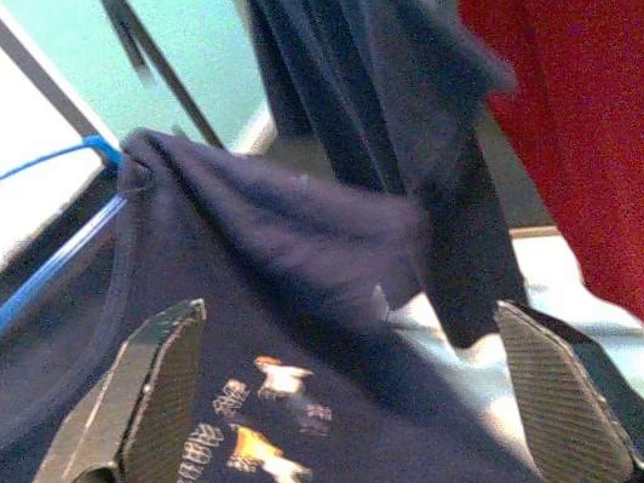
In camera coordinates, pixel (x=547, y=478) has a depth of 8.9 cm.
When pixel (x=568, y=406) and pixel (x=384, y=4) are compared by distance to the camera, the closer is pixel (x=568, y=406).
In camera coordinates, pixel (x=156, y=477) has a depth of 7.9 cm.
The scene depth at pixel (x=92, y=404) is 7.8 cm.
distance from pixel (x=119, y=30) to pixel (x=568, y=406) is roughly 64.9 cm
The range from the camera to pixel (x=569, y=455) is 8.3 cm.
The 3D distance between pixel (x=547, y=478) and pixel (x=384, y=4) comes to 34.5 cm.
